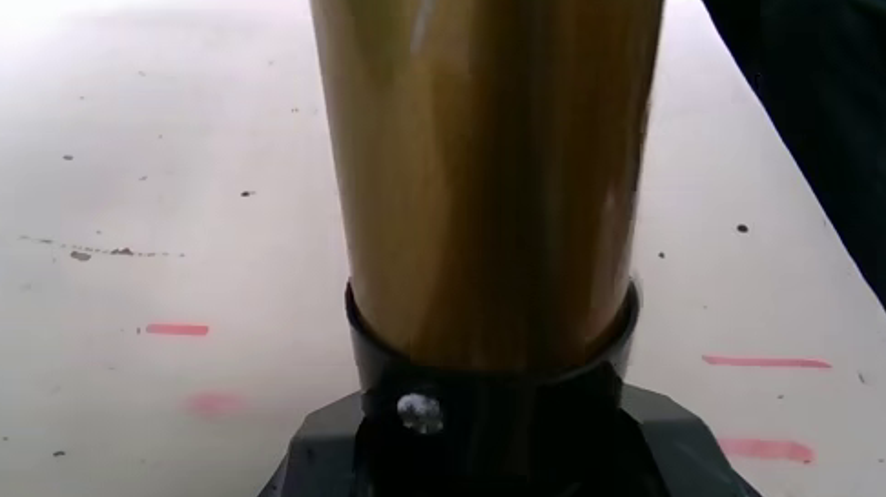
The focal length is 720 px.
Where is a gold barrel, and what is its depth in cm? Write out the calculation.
Location: (505, 226)
Edge pixels: (332, 135), (642, 135)
Size in the image = 642 − 332 = 310 px
Real size ≈ 2.6 cm
Depth = focal length × real size / size in the image = 720 × 2.6 / 310 = 6.0 cm
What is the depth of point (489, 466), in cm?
7.2
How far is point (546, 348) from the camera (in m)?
0.065
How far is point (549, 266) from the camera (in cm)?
6.0
